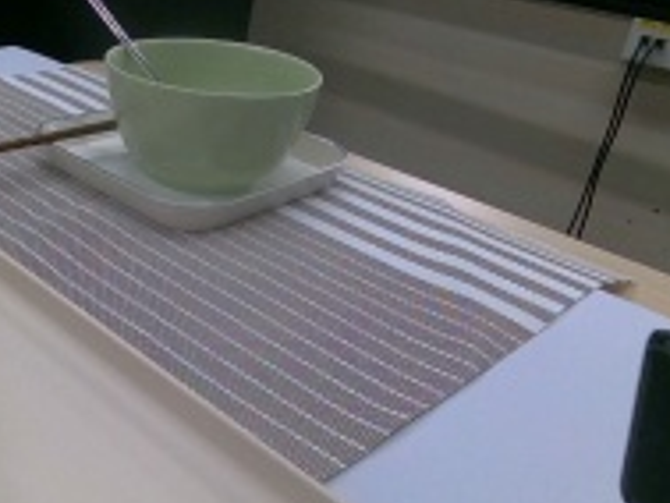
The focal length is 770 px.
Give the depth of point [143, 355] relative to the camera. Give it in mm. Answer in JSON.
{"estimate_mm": 269}
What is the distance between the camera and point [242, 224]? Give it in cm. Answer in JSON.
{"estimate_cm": 41.4}
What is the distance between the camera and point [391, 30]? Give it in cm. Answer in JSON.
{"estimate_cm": 156.3}
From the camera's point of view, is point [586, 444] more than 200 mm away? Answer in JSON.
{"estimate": true}
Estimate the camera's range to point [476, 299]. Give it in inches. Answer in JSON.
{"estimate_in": 15.0}
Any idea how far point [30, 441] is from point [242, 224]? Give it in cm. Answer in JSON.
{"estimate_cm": 20.1}
